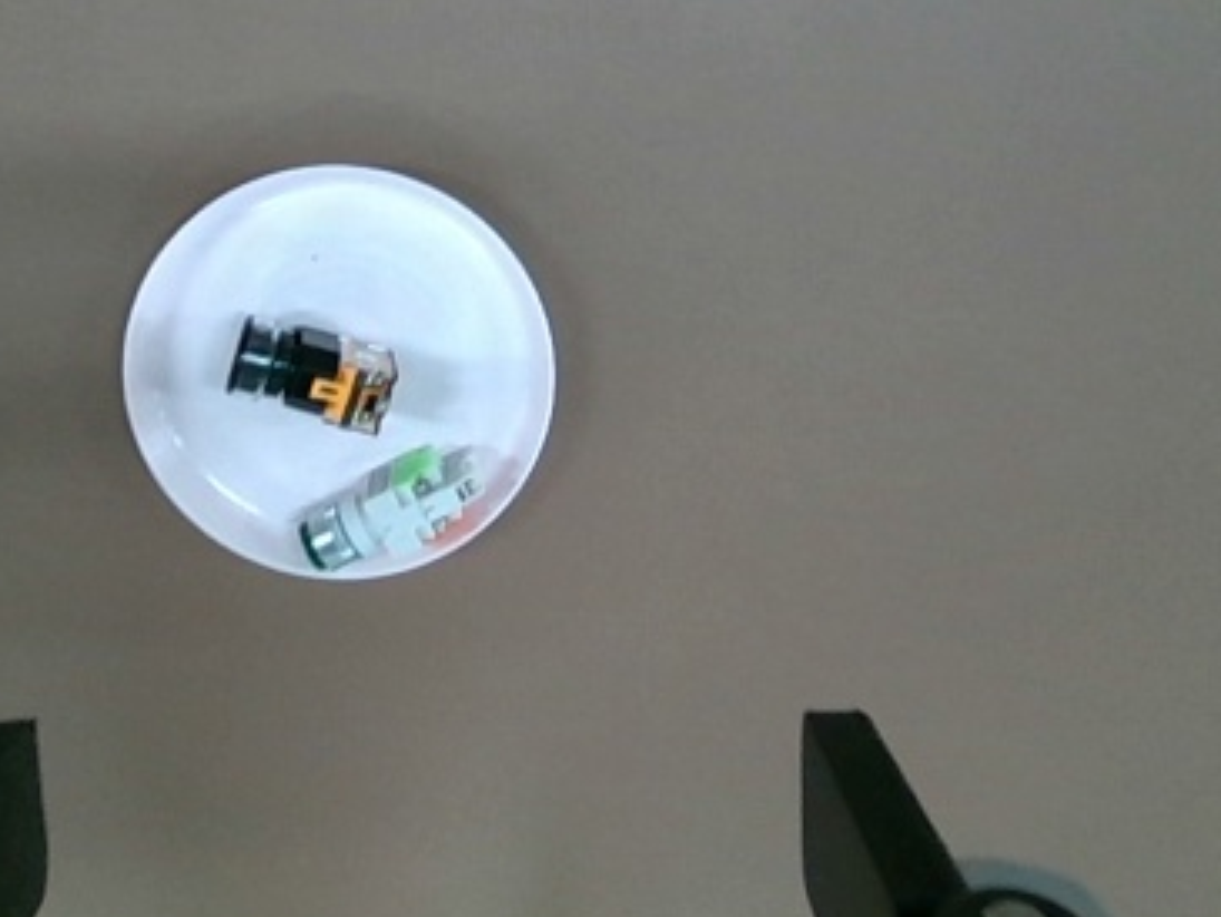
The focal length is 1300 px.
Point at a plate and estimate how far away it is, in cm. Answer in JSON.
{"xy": [346, 249], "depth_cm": 56.0}
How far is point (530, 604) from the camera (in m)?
0.599
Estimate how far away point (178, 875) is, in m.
0.623
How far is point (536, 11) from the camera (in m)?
0.543
